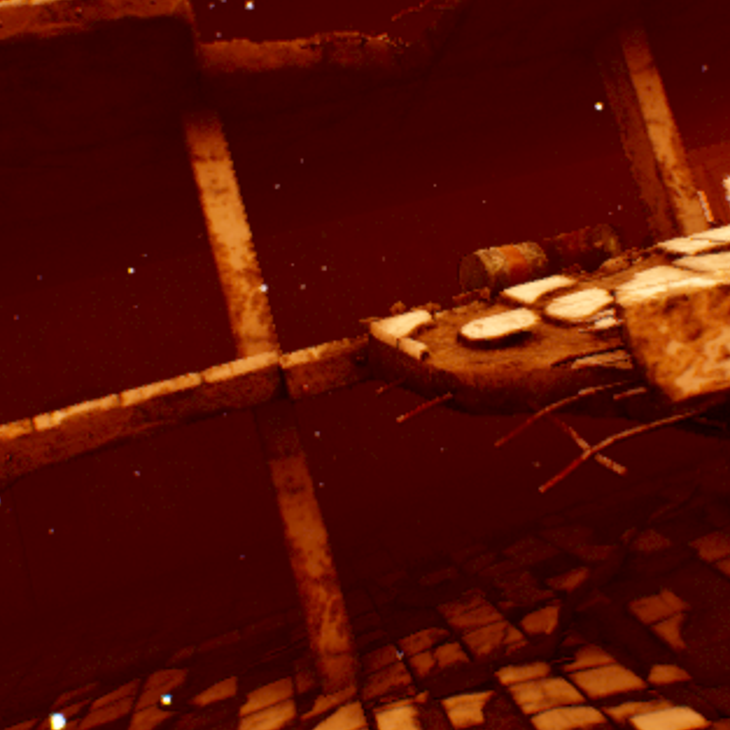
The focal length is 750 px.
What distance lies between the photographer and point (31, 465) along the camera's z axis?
5295 mm

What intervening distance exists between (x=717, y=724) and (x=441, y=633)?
9.86 ft

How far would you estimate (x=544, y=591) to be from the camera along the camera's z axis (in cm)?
823

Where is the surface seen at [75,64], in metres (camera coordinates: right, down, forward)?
(-2.34, -2.46, 5.90)

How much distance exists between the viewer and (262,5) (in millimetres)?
11399

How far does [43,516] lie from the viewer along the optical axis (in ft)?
47.8

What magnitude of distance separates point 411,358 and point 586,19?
5129 mm

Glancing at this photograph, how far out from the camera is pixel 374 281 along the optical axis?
15463 millimetres

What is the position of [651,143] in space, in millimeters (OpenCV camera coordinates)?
(3305, -2557, 8074)

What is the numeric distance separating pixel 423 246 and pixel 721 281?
13.0m

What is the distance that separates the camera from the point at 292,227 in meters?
15.0

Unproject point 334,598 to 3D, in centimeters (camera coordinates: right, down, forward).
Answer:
(-25, 212, 752)

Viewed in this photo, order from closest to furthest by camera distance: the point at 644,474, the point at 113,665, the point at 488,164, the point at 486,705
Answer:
the point at 486,705 < the point at 113,665 < the point at 644,474 < the point at 488,164

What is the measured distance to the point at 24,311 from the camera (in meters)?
14.5

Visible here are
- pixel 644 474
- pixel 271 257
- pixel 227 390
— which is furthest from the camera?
pixel 271 257

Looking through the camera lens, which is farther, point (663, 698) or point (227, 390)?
point (663, 698)

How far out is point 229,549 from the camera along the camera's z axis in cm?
1497

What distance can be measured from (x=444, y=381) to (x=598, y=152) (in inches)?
510

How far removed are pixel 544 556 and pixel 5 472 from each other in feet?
20.3

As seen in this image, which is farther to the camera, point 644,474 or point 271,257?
point 271,257

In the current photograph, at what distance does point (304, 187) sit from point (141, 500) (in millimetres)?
6837

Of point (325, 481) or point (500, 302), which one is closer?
point (500, 302)

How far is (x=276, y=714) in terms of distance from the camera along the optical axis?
7.42 m
